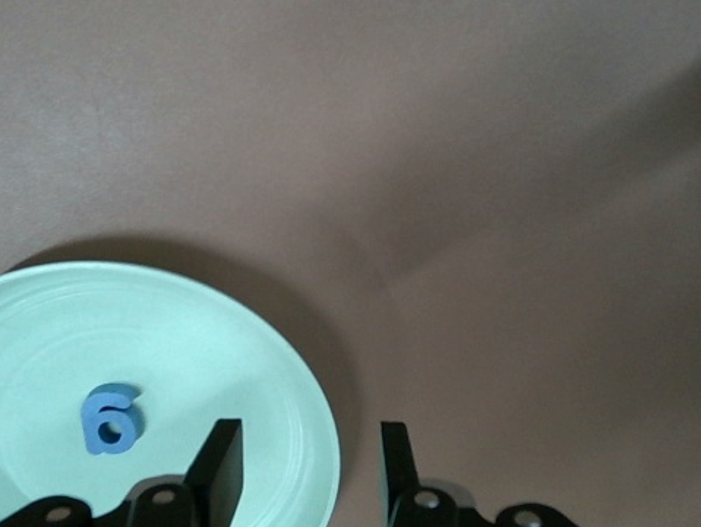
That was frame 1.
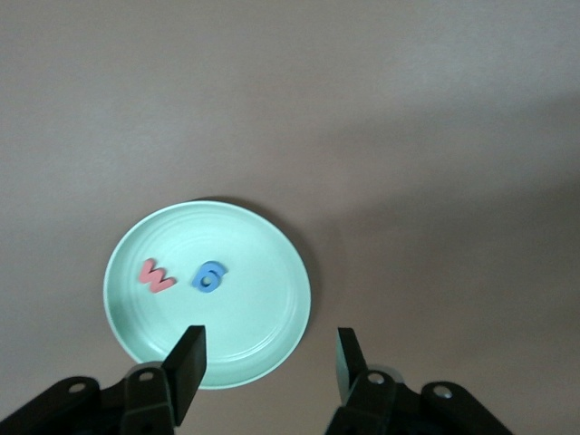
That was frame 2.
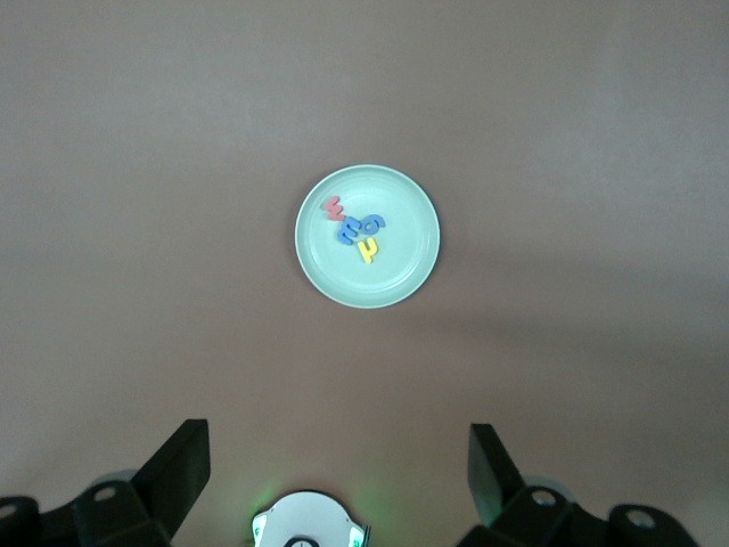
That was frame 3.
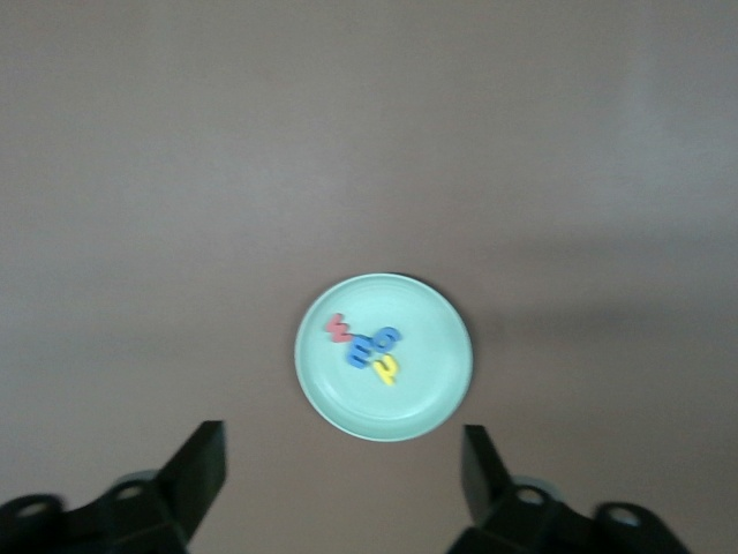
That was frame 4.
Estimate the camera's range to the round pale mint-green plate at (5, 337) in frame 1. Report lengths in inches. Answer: 9.6 inches
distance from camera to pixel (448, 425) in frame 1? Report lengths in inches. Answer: 11.3 inches
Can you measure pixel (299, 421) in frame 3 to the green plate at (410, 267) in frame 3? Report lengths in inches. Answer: 12.0 inches
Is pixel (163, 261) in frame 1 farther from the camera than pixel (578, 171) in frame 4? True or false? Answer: False
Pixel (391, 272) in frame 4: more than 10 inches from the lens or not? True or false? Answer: True
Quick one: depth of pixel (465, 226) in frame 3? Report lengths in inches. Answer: 24.7 inches
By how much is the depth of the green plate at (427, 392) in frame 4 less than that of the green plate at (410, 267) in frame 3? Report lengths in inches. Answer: 4.1 inches
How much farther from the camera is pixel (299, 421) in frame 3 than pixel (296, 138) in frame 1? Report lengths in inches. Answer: 18.4 inches
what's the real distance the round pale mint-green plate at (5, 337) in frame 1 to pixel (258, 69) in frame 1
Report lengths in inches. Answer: 6.3 inches
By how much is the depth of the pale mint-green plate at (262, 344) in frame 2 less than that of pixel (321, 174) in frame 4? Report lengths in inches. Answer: 5.4 inches
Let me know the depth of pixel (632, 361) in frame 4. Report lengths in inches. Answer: 20.0 inches
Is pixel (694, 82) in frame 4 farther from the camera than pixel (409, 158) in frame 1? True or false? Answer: True
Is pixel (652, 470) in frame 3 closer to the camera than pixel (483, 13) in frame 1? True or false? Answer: False
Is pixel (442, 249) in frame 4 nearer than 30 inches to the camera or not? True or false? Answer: True
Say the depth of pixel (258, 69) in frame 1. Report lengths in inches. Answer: 8.9 inches
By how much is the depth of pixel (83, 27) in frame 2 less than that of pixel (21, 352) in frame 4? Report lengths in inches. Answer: 10.8 inches
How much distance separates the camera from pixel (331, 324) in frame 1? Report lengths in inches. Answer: 10.4 inches
